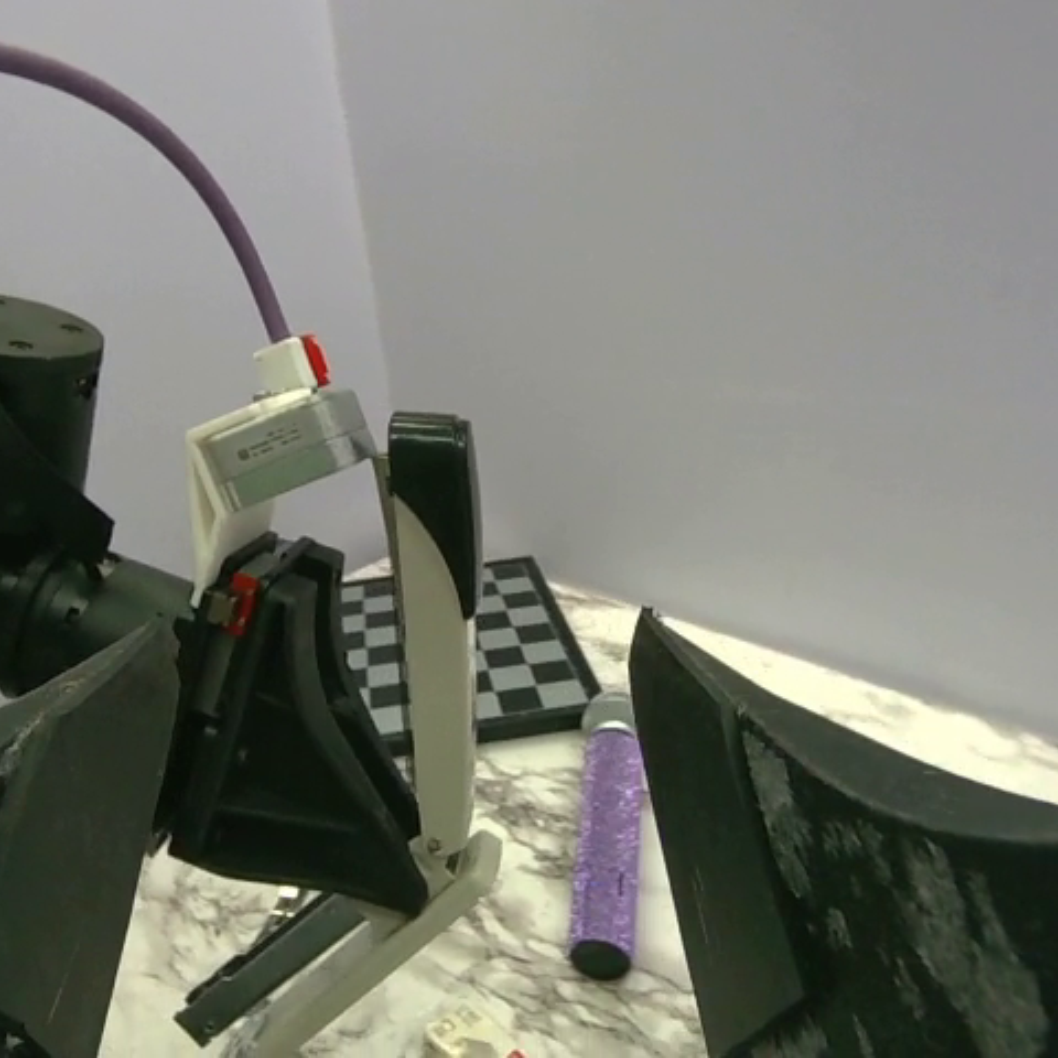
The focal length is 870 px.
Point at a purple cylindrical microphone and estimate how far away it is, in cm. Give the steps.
Location: (611, 816)
Edges: (580, 834), (639, 838)
Size in pixels = sqrt((639 - 580)^2 + (838 - 834)^2) = 59 px
Real size: about 3.7 cm
Depth = focal length * real size / size in pixels = 870 * 3.7 / 59 = 54.6 cm
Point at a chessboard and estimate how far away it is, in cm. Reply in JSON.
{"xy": [536, 684], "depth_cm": 74.0}
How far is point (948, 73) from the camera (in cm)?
55.5
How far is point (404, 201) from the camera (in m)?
0.961
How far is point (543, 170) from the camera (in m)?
0.812
